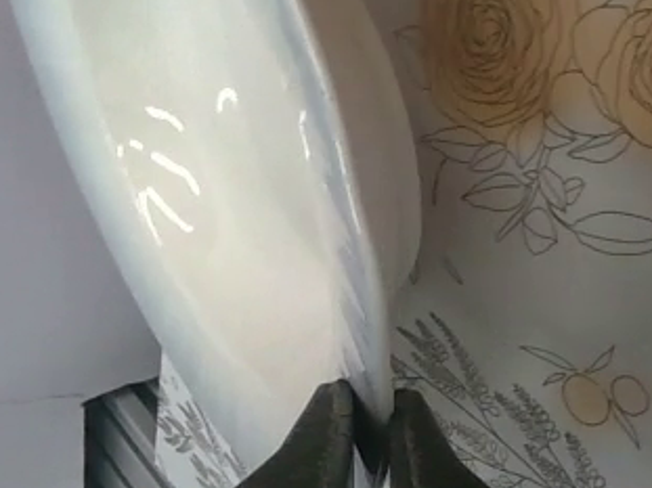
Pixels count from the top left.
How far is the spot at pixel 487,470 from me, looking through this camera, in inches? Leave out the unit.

7.5

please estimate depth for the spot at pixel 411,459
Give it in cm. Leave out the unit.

10.5

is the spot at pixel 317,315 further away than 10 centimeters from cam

yes

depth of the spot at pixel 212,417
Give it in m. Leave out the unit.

0.222

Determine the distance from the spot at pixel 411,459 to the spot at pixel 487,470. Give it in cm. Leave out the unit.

9.4

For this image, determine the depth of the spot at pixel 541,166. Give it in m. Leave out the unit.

0.164

